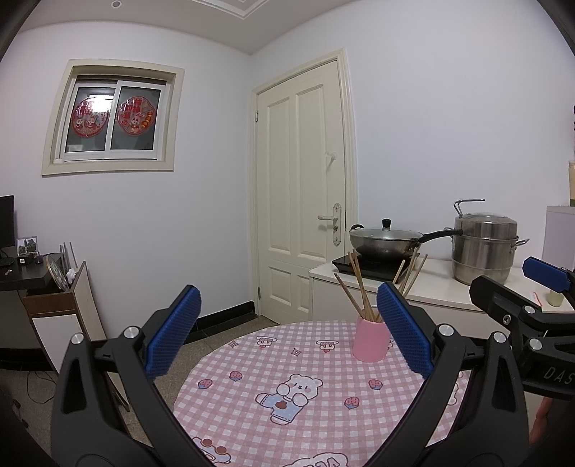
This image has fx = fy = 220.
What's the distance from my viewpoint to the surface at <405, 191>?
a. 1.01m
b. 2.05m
a. 1.01m
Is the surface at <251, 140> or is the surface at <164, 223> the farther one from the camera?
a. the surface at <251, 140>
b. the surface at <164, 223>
a. the surface at <251, 140>
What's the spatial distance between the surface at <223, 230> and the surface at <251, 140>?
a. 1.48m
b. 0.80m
b. 0.80m
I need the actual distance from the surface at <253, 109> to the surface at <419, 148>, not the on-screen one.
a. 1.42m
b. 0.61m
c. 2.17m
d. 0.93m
a. 1.42m
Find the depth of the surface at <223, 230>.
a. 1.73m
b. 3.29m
a. 1.73m
